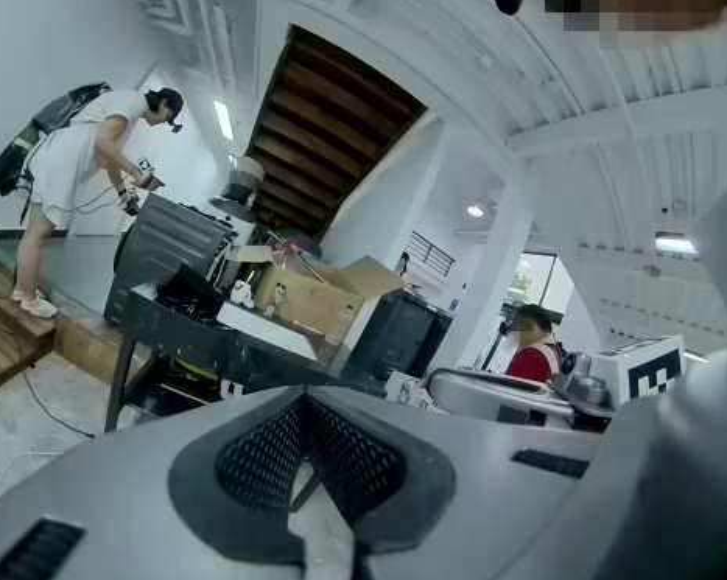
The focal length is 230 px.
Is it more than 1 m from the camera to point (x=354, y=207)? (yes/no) yes
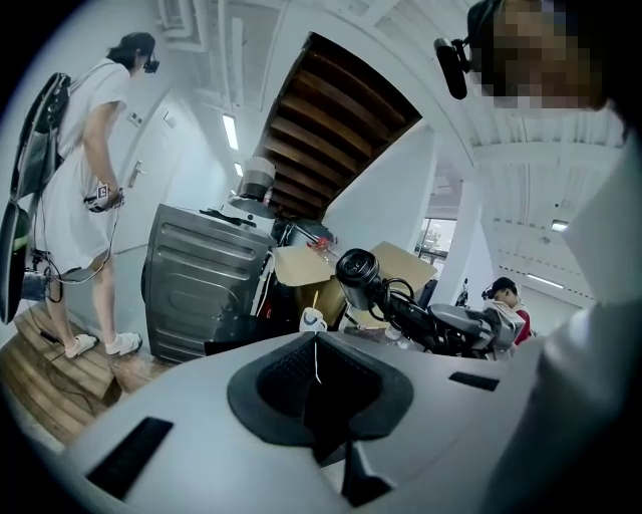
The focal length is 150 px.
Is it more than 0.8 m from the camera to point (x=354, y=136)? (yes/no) yes
